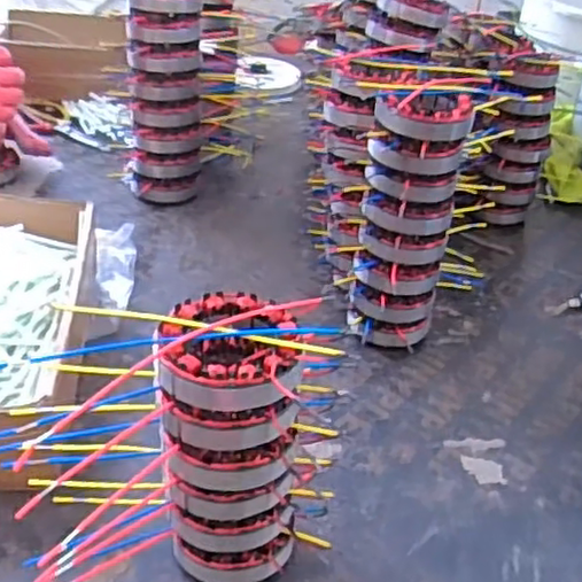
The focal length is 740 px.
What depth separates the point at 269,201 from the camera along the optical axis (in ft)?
3.346

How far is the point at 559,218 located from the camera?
41.09 inches

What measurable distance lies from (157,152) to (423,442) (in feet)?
1.698

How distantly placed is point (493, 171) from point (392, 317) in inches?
12.36

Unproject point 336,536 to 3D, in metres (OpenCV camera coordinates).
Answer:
(0.037, 0.188, 0.560)

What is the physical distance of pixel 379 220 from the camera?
2.289ft

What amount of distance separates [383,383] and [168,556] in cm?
27.1

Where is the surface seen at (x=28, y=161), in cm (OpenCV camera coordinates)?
(-33.4, -16.6, 100.4)

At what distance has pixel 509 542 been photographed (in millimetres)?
554

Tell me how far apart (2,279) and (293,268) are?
1.050 ft

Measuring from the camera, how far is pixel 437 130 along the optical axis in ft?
2.094

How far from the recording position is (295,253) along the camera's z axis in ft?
2.989

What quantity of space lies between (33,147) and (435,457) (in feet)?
2.200

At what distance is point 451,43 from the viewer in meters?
1.004

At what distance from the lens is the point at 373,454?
0.630 meters

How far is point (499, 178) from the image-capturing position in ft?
3.079

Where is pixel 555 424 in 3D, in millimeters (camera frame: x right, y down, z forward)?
(252, 127, 677)
